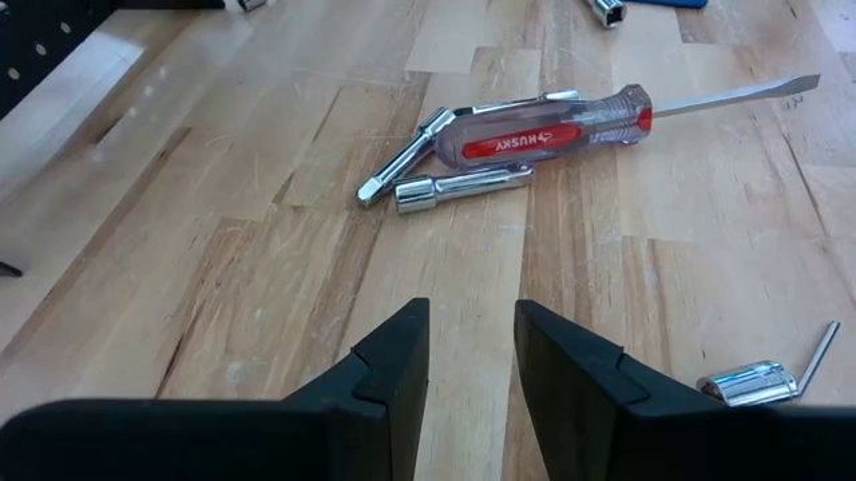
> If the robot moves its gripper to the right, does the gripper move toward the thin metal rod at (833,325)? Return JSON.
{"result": true}
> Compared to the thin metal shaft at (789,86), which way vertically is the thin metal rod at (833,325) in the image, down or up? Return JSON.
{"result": "down"}
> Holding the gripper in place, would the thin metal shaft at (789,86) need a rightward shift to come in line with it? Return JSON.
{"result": false}
